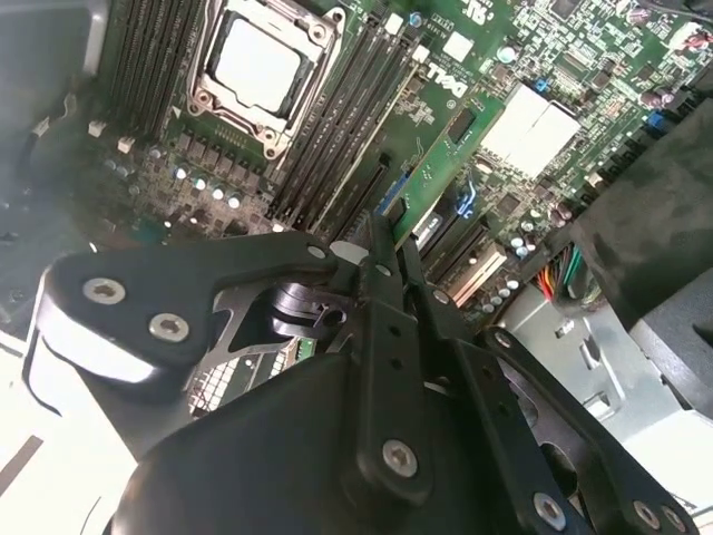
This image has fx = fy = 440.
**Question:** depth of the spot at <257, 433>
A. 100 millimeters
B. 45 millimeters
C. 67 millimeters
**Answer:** C. 67 millimeters

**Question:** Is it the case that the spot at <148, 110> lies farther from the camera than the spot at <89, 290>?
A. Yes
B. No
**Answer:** A. Yes

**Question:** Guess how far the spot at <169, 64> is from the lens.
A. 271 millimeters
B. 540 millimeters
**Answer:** A. 271 millimeters

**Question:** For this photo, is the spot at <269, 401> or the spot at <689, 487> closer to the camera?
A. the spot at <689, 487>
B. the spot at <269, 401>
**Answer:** B. the spot at <269, 401>

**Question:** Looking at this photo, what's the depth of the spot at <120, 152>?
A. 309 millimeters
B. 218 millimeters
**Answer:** A. 309 millimeters

